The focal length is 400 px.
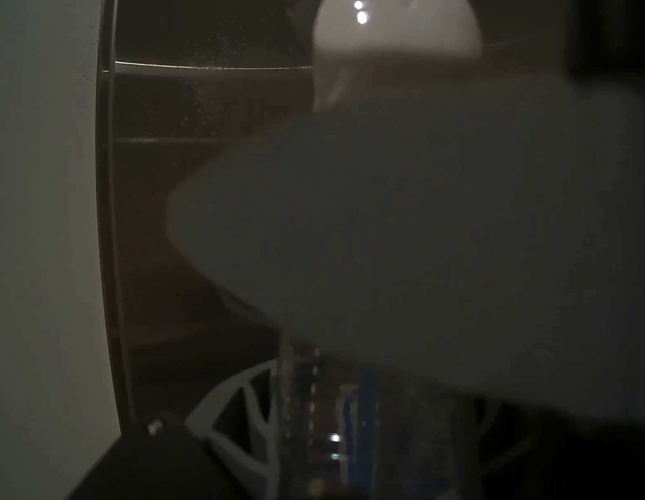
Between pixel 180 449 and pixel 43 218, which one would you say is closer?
pixel 180 449

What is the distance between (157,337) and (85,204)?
9.5 cm

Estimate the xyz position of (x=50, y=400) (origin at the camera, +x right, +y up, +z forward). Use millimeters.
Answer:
(-137, -75, 193)

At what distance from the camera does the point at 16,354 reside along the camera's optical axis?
19.1 centimetres

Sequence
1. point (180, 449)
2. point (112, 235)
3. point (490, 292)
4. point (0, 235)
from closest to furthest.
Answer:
point (490, 292) < point (180, 449) < point (112, 235) < point (0, 235)

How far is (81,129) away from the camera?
206mm

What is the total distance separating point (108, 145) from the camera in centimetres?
15.7

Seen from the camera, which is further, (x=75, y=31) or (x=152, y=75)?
(x=75, y=31)

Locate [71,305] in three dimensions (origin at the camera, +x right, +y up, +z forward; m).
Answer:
(-0.126, -0.028, 0.199)

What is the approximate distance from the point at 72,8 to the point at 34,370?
19.6 cm

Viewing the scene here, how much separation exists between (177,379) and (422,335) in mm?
135

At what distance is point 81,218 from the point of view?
203 mm

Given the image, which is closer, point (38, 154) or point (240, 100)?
point (240, 100)

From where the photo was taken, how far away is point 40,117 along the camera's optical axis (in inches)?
7.96

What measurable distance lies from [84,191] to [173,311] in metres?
0.096

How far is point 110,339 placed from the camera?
0.201m

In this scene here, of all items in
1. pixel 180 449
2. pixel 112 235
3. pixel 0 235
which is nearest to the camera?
pixel 180 449

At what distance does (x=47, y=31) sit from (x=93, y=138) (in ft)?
0.236

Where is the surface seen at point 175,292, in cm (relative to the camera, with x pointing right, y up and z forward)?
(-5.7, -1.7, 15.8)

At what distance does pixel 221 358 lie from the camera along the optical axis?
16.0 centimetres

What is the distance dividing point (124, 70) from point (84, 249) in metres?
0.093

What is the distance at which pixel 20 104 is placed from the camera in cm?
20.0

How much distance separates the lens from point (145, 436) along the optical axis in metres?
0.081
